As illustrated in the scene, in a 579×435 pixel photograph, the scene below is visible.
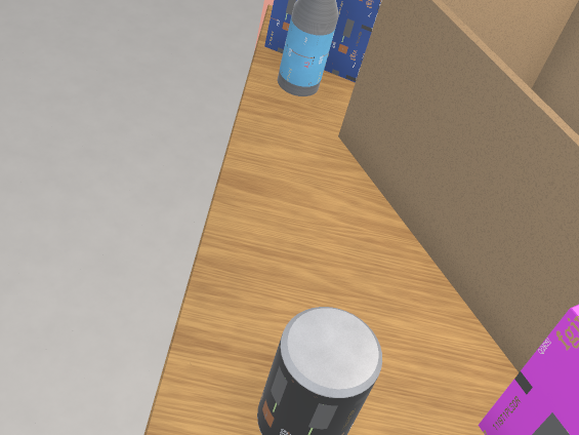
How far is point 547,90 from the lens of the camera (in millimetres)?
947

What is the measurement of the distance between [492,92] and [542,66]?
358 millimetres

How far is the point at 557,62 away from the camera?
922mm

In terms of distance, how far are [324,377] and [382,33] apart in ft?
1.22

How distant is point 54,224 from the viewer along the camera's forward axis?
1.60 meters

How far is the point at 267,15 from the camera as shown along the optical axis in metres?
0.99

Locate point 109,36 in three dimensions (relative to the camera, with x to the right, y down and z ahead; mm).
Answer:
(-487, -489, 2054)

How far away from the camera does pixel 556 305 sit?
62.4cm

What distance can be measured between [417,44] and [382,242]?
0.650ft

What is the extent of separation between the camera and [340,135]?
85.3 cm

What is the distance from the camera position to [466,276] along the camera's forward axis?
718 millimetres

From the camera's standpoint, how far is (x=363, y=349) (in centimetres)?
53.8

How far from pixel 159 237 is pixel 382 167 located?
917mm

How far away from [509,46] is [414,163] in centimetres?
23.7

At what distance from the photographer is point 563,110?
93.4cm

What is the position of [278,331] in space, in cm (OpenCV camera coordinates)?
(-1.0, 10.0, 66.7)

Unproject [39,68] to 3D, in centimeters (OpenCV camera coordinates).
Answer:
(-62.6, -37.4, 191.3)
